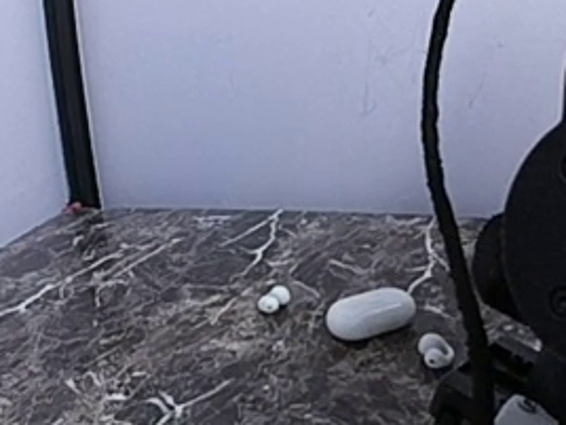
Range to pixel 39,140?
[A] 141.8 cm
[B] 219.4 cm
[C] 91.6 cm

C

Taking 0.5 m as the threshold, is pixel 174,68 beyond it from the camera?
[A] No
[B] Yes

B

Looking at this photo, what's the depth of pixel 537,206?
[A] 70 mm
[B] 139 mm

B

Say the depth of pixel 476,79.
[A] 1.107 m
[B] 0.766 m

B

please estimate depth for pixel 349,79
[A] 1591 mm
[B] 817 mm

B

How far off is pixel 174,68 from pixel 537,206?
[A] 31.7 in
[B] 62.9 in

A

